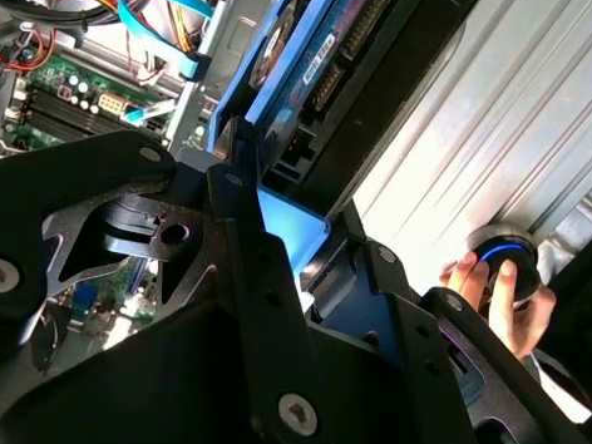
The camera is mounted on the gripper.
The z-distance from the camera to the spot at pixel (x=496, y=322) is 47.8 cm.
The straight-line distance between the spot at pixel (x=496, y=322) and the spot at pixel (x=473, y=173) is 14.1 cm.
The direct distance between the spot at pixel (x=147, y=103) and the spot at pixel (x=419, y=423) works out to 39.8 cm.
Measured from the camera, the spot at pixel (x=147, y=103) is 42.1 cm away.
